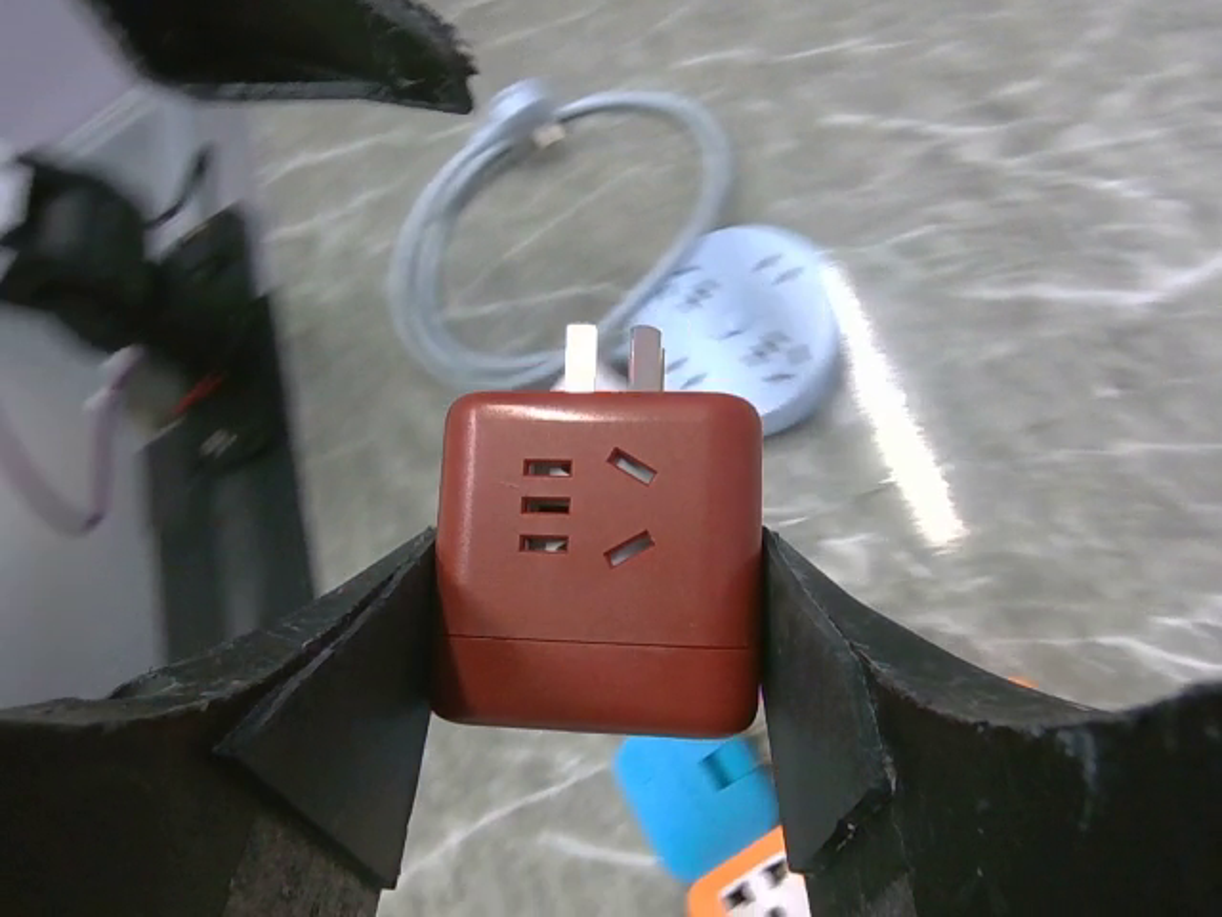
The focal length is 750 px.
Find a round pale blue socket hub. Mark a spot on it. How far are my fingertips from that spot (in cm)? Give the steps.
Where the fingertips would meet: at (597, 548), depth ≈ 14.9 cm
Round pale blue socket hub: at (745, 316), depth ≈ 35.3 cm
Ahead = object depth - fingertip depth = 35.3 - 14.9 = 20.4 cm
Right of the fingertips ≈ 6.2 cm
Down from the fingertips ≈ -8.3 cm
Total distance = √(ahead² + right² + down²) = √(20.4² + 6.2² + (-8.3)²) = 22.9 cm
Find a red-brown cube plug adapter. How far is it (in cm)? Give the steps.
Position in the image: (600, 539)
Edge pixels: (594, 731), (604, 391)
Span in pixels = √((604 - 594)² + (731 - 391)²) = 340 px
Real span ≈ 5.6 cm
Depth = focal length · real span / span in pixels = 750 · 5.6 / 340 = 12.4 cm
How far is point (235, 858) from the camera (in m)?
0.071
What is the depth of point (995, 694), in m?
0.071
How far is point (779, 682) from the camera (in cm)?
11.8
